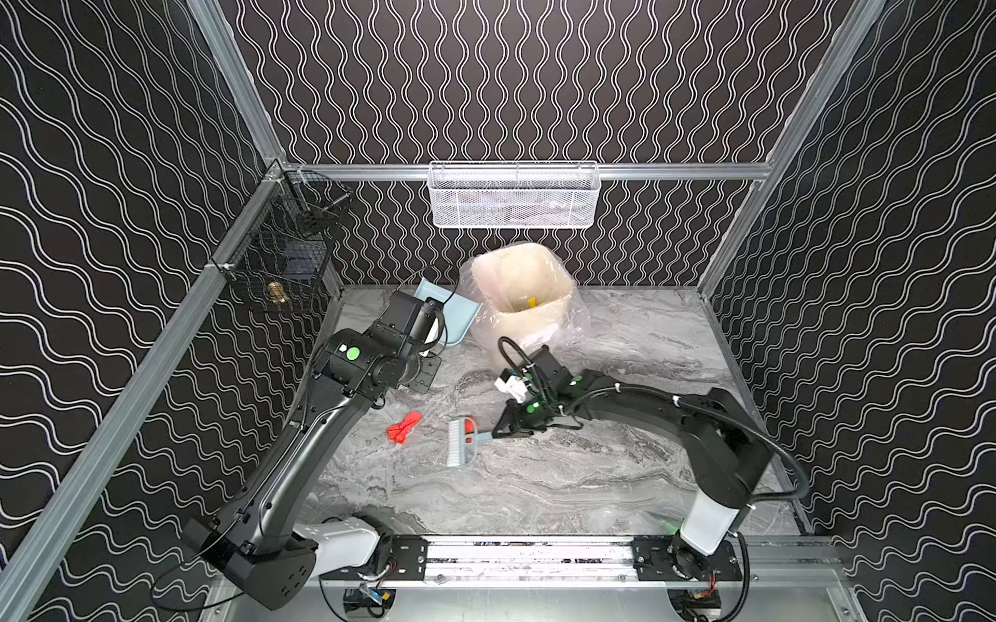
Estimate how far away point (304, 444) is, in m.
0.408
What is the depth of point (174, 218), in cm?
65.4
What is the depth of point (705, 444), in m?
0.472
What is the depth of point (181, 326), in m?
0.627
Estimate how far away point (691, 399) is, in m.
0.516
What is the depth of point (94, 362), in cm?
51.5
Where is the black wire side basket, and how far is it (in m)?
(283, 254), 0.932 m
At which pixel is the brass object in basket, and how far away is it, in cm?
(277, 291), 83.2 cm
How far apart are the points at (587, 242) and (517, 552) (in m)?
0.829
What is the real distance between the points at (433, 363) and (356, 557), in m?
0.330
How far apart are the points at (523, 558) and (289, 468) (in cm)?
55.2
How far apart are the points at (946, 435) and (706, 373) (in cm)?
48.7
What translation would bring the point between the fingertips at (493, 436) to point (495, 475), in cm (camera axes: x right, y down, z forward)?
0.4, 9.7, 3.4
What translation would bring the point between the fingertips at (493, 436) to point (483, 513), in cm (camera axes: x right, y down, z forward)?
-2.1, 16.1, -1.3
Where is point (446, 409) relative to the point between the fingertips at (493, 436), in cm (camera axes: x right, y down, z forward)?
-12.0, -2.9, 13.9
